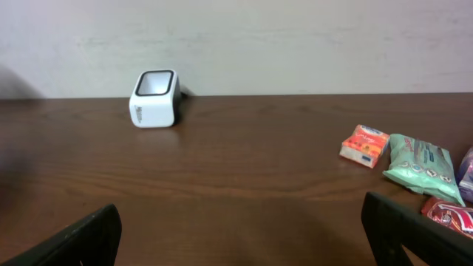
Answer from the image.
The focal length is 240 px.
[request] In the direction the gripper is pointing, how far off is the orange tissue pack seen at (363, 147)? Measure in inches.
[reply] 10.0 inches ahead.
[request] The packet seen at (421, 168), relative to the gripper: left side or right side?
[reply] Should be right.
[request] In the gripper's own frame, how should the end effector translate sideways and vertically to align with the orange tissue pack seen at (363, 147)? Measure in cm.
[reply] Shift 19.7 centimetres to the right and 10.2 centimetres down.
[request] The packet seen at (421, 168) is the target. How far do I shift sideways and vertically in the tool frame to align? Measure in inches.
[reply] The in-plane displacement from the gripper axis to the packet seen at (421, 168) amounts to 9.5 inches to the right and 3.9 inches down.
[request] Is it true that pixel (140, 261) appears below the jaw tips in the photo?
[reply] Yes.
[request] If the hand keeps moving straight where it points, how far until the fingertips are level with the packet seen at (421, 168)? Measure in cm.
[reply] It's 18.9 centimetres.
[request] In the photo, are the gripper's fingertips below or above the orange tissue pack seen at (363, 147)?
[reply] In the photo, the gripper's fingertips are below the orange tissue pack seen at (363, 147).
